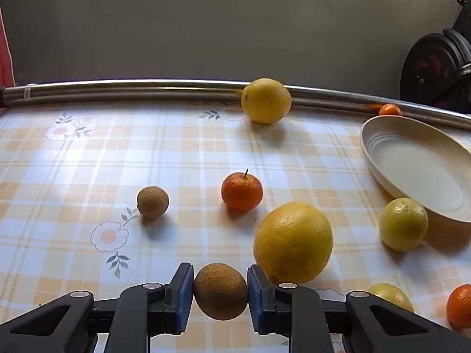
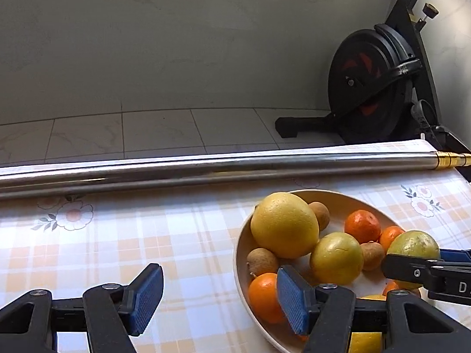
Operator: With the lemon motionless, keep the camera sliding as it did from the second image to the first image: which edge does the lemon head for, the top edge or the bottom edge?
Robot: the top edge
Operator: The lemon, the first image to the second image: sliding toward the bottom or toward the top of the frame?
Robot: toward the bottom
